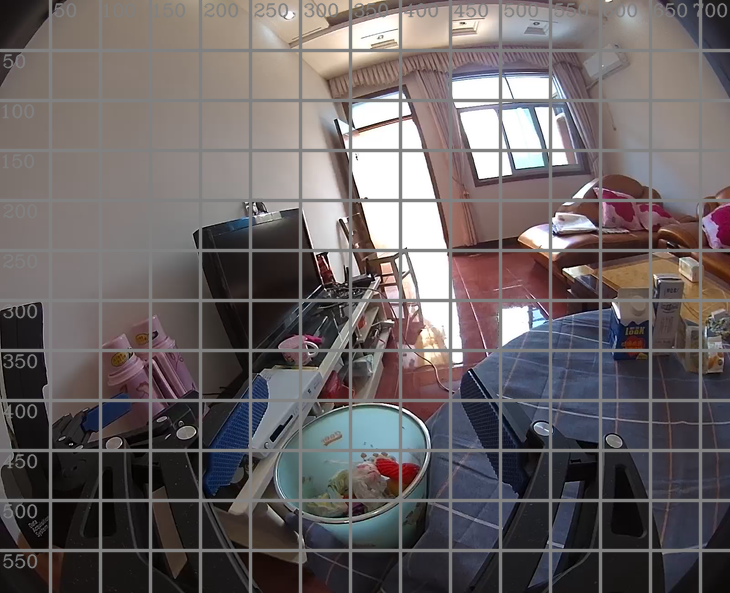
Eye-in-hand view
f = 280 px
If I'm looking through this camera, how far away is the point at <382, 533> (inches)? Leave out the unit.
10.8

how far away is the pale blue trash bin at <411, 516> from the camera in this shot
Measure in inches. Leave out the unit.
11.6

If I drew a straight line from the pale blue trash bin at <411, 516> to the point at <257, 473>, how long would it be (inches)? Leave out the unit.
15.1

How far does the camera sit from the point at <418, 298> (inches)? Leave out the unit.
97.3

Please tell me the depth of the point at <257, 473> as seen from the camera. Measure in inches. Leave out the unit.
20.2

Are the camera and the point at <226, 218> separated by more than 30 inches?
yep

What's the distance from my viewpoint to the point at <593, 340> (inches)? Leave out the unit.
14.5

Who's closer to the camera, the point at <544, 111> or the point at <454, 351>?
point at <454, 351>

